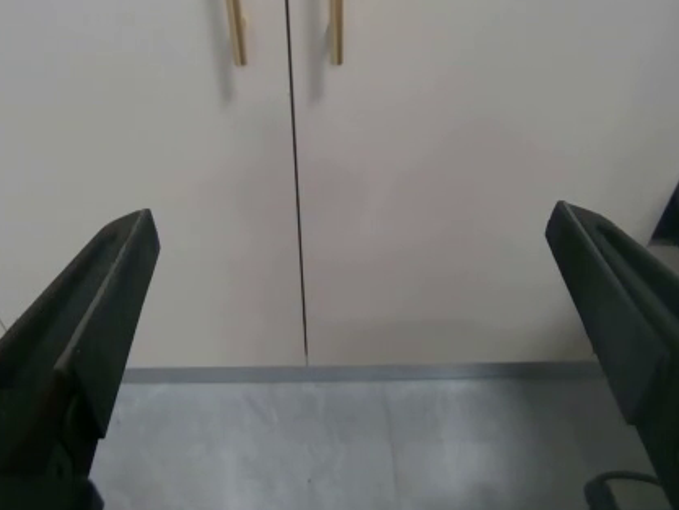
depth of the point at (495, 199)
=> About 53.9 cm.
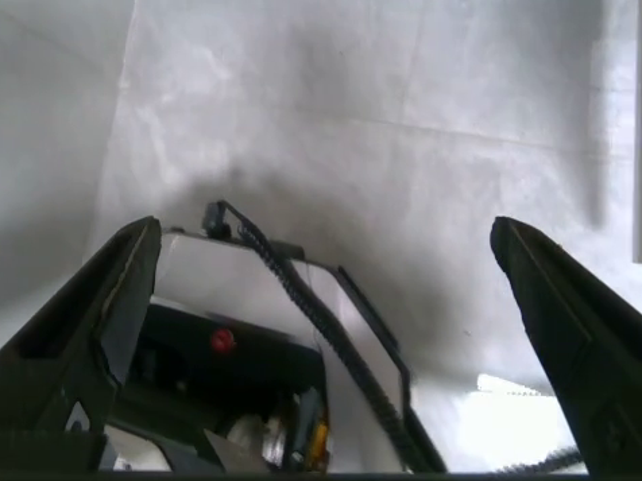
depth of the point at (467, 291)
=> About 70.6 cm.
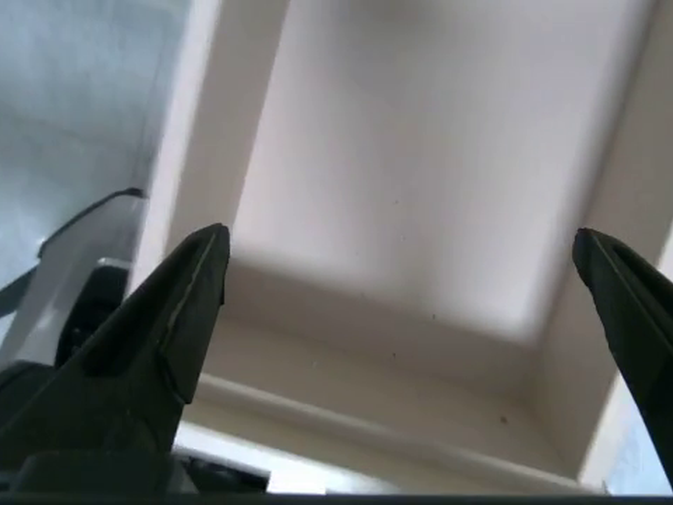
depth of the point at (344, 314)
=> About 44.8 cm.
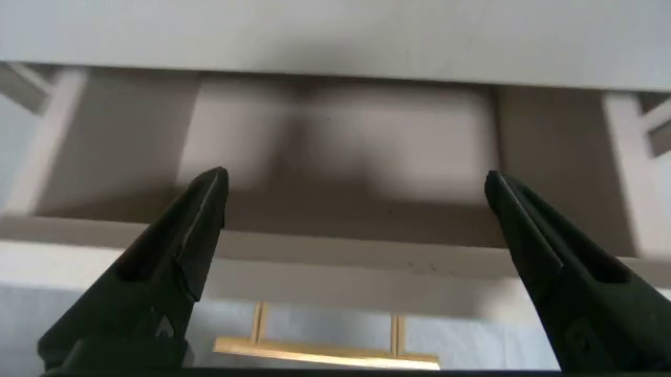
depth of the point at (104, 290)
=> About 7.4 cm.
